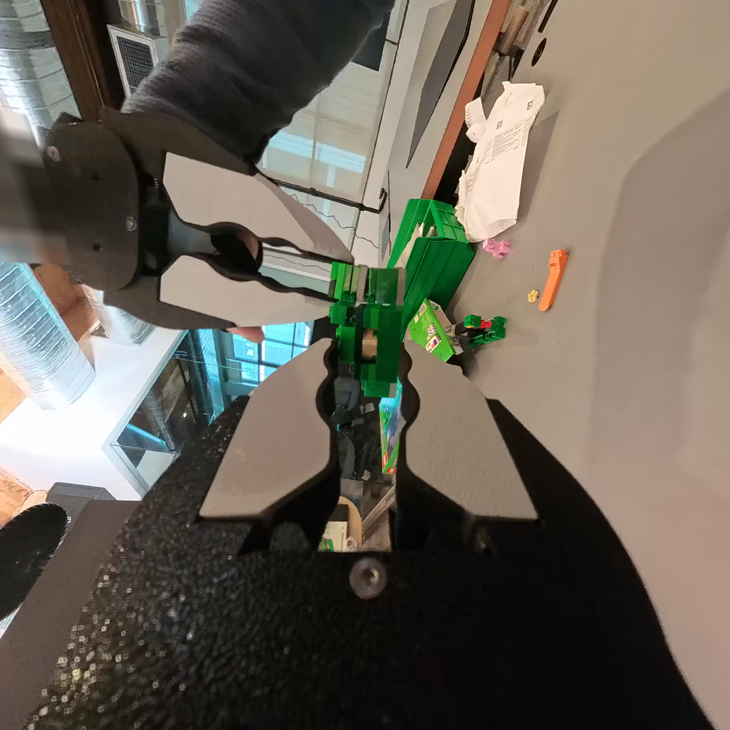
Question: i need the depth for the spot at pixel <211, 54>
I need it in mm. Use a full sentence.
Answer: Seen from the camera, the spot at pixel <211, 54> lies at a depth of 182 millimetres.

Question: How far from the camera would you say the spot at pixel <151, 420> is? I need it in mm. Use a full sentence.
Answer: In this image, the depth of the spot at pixel <151, 420> is roughly 3967 millimetres.

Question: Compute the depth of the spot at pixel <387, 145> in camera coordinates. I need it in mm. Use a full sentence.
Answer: Measured from the camera, the spot at pixel <387, 145> is 3548 millimetres away.

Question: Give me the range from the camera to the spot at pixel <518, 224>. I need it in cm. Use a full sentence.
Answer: The range from the camera to the spot at pixel <518, 224> is 48.2 centimetres.

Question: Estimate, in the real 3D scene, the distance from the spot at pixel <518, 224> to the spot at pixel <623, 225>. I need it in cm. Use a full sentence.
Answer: The straight-line distance between the spot at pixel <518, 224> and the spot at pixel <623, 225> is 20.1 centimetres.

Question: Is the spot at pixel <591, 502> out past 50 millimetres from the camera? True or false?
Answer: True

